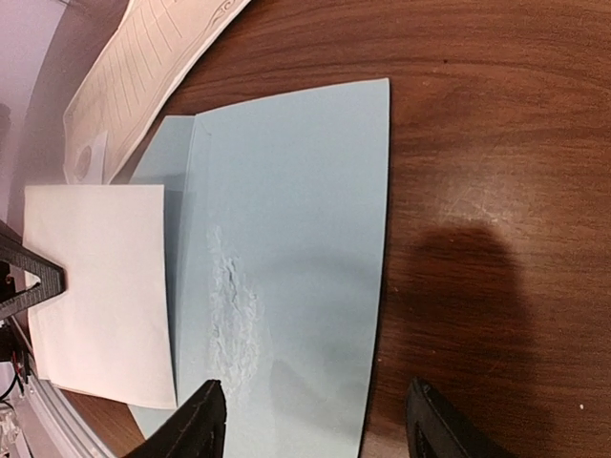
If you measured straight from the spot at pixel <418, 60> to the letter seen at <100, 287> with a ruler, what would you get?
19.2cm
If I'm looking through this camera, how far away is the letter seen at <100, 287>?
15.1cm
Does the gap between the lens and the spot at pixel <116, 358> exceed 40cm? Write 1 for yes and 0 for no.
0
What distance separates the spot at pixel <347, 197> from the camera?
12.2cm
Does the spot at pixel <418, 60> sit beyond the 20cm mark from the camera? Write 1 for yes and 0 for no.
0
How far are the spot at pixel <116, 358> and the spot at pixel <244, 383> from each other?
8.2cm
